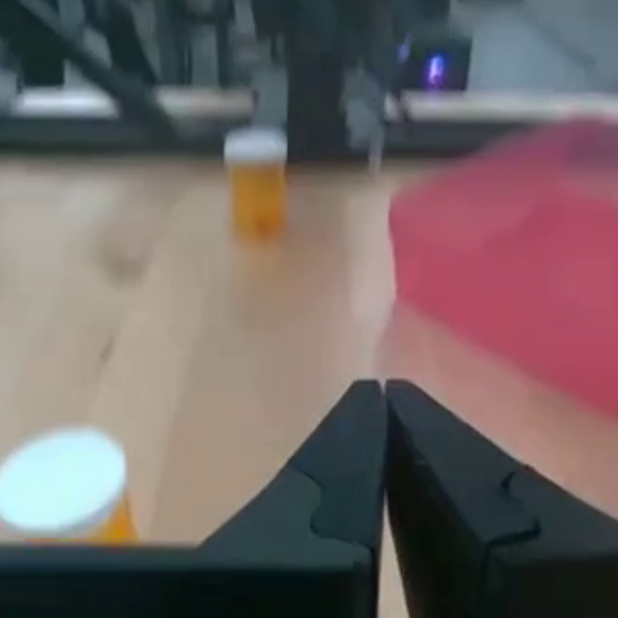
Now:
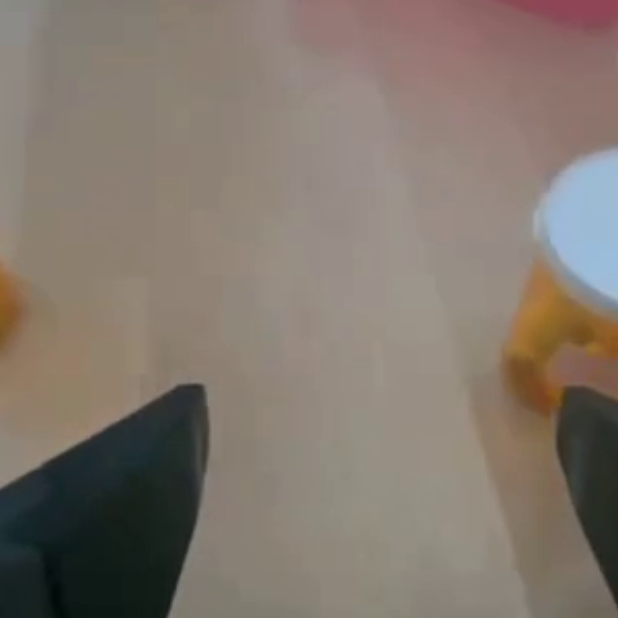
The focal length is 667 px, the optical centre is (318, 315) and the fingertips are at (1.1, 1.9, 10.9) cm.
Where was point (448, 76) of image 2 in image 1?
[501, 438]
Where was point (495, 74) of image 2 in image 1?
[539, 443]
